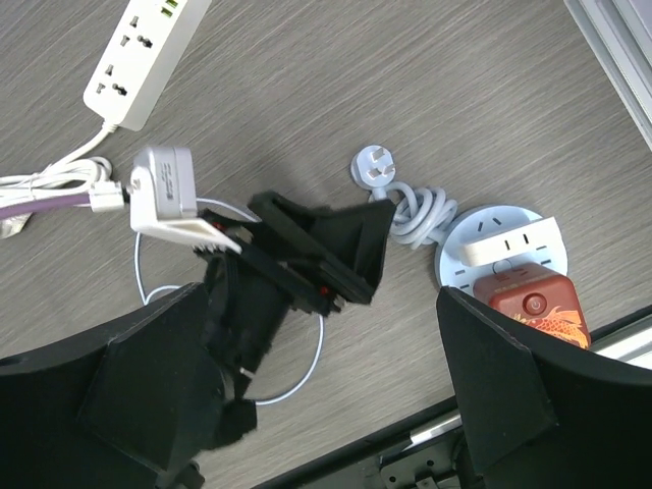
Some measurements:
Question: In the camera's view, which direction should the gripper travel to reach the red plug, right or left?
Answer: right

Question: Suppose the planner flips the frame vertically. Which side, left or right, holds the red plug?
Answer: right

Question: Would a gripper starting at the left edge of the image have more or less risk of hitting the white adapter than one at the right edge?
Answer: less

